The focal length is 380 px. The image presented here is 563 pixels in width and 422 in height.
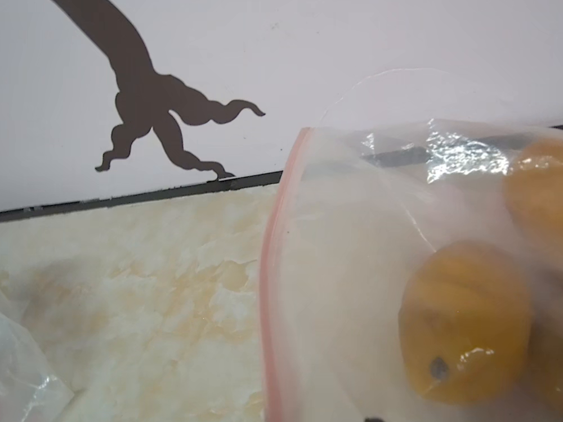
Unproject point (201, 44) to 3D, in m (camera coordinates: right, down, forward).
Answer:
(-0.071, -0.139, 0.353)

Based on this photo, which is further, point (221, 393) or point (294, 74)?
point (294, 74)

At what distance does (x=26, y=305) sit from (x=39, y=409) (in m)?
0.138

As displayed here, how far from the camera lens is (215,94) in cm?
38.3

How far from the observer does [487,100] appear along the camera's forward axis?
1.025 feet

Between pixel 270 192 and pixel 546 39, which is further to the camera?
pixel 270 192

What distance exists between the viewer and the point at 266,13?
31.9 cm

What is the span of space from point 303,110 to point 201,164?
144 mm

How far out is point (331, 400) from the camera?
0.217 m

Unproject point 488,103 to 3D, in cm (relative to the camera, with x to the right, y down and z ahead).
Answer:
(17.5, -8.4, 31.4)

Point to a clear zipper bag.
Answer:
[358, 254]

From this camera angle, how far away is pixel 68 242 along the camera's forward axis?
18.05 inches

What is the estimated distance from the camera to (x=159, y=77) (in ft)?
1.275

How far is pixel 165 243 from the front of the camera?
383mm

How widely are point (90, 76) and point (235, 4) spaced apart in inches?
7.20

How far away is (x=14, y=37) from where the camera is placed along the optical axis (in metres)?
0.399

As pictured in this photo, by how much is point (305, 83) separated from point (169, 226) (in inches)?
7.52

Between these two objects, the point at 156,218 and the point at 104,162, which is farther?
the point at 104,162
